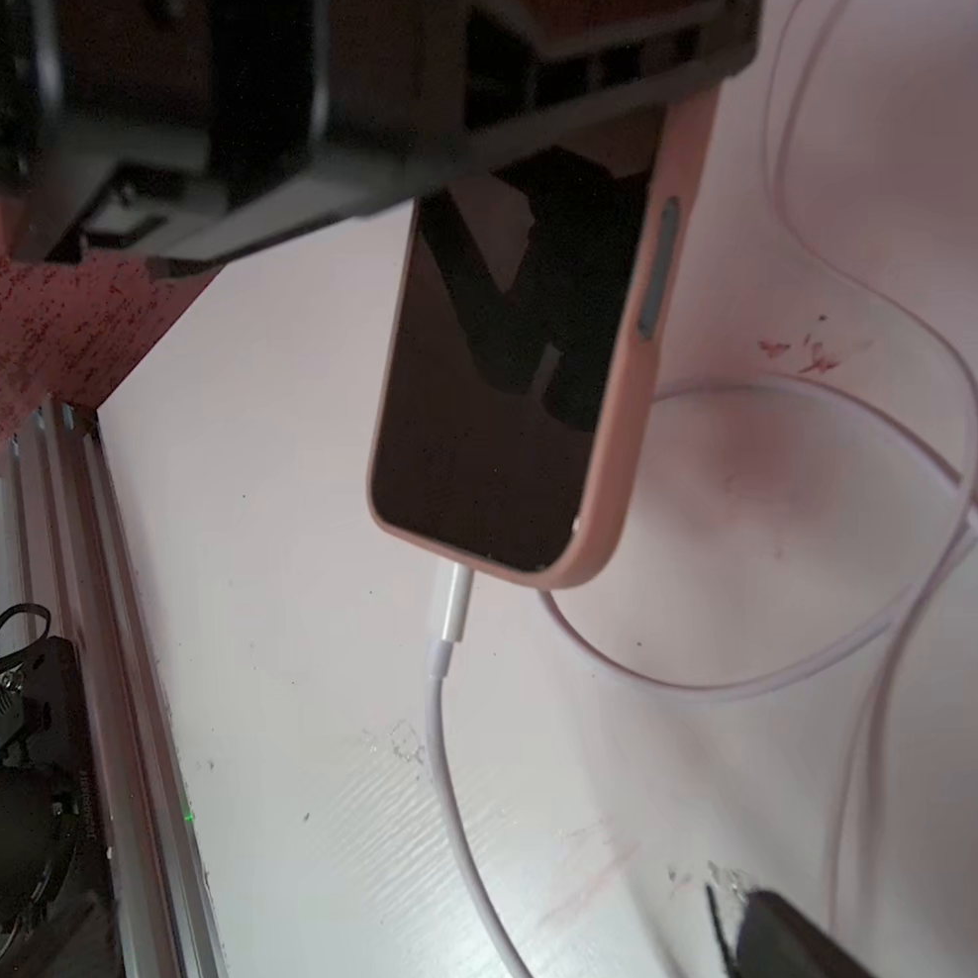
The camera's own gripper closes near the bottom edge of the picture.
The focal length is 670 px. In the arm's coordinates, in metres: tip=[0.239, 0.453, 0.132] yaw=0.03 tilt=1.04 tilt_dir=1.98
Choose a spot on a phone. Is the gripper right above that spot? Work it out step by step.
Phone: pixel (546, 243)
Spot straight below the gripper: (637, 929)
Error right in the image ≈ 0.031 m (as if seen from straight overhead; perspective puts the point's pixel left of the landing spot)
Error up in the image ≈ 0.106 m
Image right, in the arm's axes = (cos(yaw), sin(yaw)) = (cos(0.03), sin(0.03)) = (1.000, 0.030)
Image up, in the arm's axes = (-sin(yaw), cos(yaw)) = (-0.030, 1.000)
Move = error right · image right + error up · image up = 0.031 · (1.000, 0.030) + 0.106 · (-0.030, 1.000) = (0.028, 0.107) m
New position = tip + move = (0.239, 0.453) + (0.028, 0.107) = (0.267, 0.560) m
Length of the move = √(0.028² + 0.107²) = 0.111 m
Lined up (within 0.02 m)? 0.111 ≥ 0.02, so no
